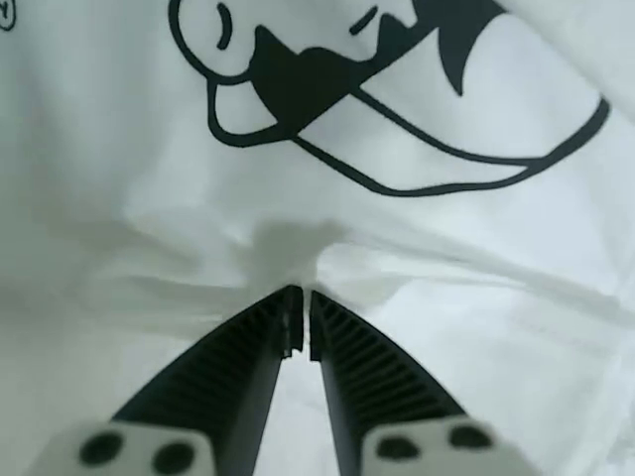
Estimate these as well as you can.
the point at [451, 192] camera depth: 13.8 centimetres
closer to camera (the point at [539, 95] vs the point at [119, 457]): the point at [119, 457]
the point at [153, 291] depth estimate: 14.4 centimetres
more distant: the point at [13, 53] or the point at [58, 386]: the point at [58, 386]
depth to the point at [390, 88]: 12.7 centimetres
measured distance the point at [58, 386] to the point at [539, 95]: 18.0 centimetres
